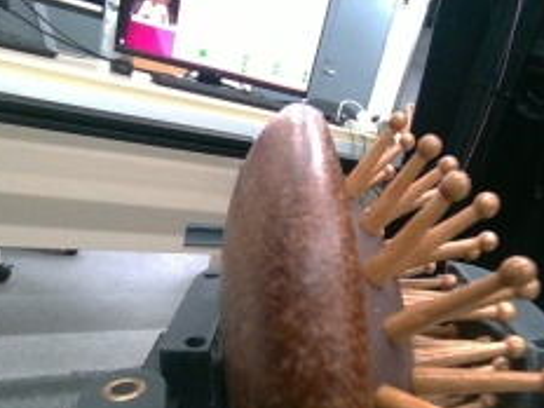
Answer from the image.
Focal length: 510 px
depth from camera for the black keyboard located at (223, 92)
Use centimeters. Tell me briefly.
I'd estimate 146.1 cm.
